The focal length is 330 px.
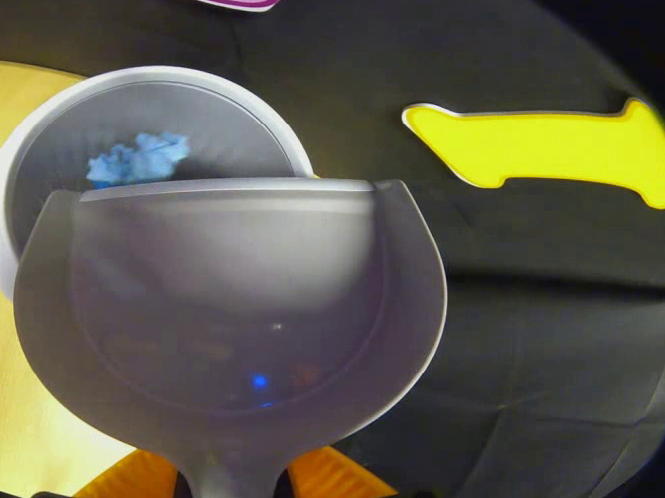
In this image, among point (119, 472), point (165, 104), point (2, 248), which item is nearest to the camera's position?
point (119, 472)

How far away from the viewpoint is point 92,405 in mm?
85

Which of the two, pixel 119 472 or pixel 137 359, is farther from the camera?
pixel 137 359

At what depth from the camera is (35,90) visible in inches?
10.01

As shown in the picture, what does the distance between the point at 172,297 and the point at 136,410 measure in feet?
0.23

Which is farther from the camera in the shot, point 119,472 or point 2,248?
point 2,248

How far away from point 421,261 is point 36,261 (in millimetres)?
199

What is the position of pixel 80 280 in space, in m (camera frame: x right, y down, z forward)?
(-0.134, 0.016, 0.131)

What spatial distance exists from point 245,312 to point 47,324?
10.3 centimetres

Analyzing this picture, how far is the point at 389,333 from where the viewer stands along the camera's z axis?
157 millimetres

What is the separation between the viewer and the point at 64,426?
0.22 m

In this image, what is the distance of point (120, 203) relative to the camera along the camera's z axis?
0.15 m

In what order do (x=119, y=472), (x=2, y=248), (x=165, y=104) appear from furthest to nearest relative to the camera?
(x=165, y=104)
(x=2, y=248)
(x=119, y=472)

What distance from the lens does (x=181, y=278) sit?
0.15 m

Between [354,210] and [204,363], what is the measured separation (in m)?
0.13

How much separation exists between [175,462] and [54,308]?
10.6cm

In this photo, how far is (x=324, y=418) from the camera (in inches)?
4.68

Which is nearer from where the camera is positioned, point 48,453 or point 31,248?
point 31,248

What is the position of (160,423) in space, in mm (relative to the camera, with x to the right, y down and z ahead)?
(-67, 84, 100)

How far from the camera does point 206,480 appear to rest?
74 mm

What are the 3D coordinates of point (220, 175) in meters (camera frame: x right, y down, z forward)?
(-0.082, -0.066, 0.229)

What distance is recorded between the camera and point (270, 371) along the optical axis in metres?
0.14
